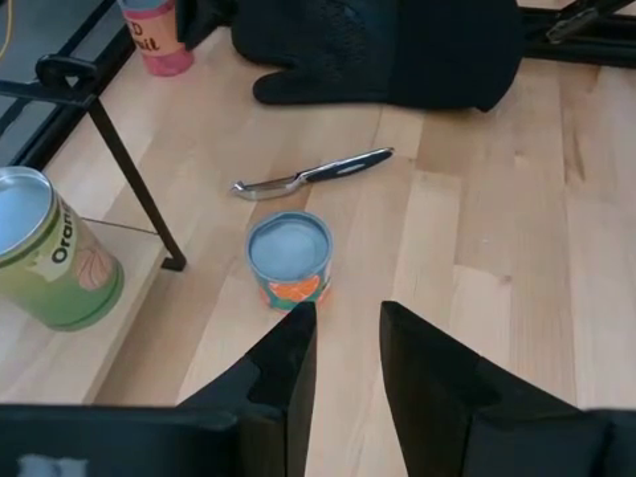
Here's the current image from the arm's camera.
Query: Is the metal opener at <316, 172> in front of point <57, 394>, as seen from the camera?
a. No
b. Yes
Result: a
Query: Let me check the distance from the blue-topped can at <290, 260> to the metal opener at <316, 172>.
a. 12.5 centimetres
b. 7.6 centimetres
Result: a
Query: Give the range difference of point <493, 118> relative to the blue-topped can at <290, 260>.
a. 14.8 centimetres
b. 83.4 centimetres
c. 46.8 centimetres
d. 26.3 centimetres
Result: a
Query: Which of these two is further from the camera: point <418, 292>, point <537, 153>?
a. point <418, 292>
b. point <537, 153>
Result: b
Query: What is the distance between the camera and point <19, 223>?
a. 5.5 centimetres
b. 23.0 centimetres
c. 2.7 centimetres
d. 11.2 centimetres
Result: b
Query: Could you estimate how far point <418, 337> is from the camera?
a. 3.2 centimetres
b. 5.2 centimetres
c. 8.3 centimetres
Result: c
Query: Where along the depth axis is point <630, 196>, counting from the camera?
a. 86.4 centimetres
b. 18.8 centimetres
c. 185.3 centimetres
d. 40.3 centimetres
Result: d
